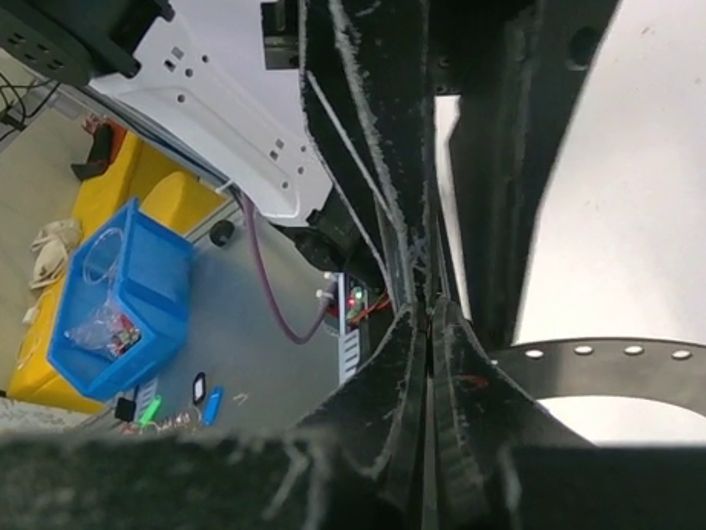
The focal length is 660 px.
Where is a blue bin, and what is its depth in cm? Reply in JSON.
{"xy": [132, 261], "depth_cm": 87.9}
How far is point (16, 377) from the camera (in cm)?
252.8
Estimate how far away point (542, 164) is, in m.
0.151
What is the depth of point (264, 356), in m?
0.748
